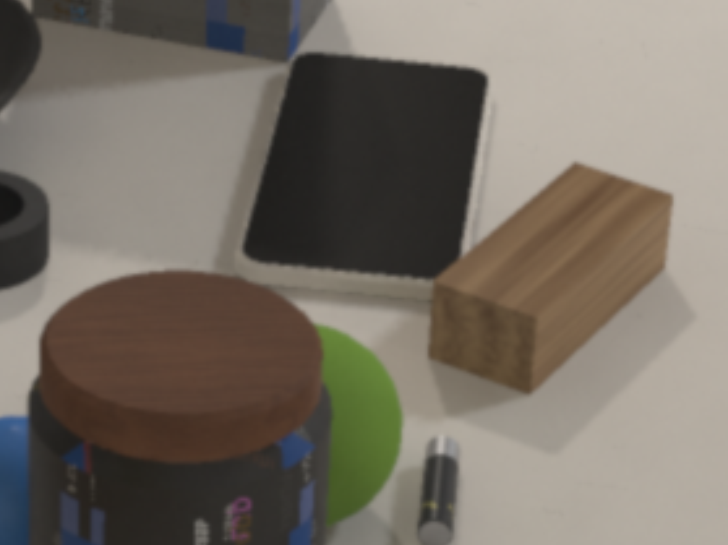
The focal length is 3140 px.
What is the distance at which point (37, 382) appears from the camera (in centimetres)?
82.6

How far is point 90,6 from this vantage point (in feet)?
3.849

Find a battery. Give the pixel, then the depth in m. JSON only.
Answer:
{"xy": [439, 491], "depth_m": 0.914}

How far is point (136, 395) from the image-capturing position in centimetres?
79.0

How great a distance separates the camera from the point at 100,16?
117.4 cm

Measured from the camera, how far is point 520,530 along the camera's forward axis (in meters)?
0.917

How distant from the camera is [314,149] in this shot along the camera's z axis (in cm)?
109.0

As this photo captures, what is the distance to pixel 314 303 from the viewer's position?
1019mm

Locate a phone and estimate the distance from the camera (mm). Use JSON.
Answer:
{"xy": [366, 176], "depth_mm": 1076}
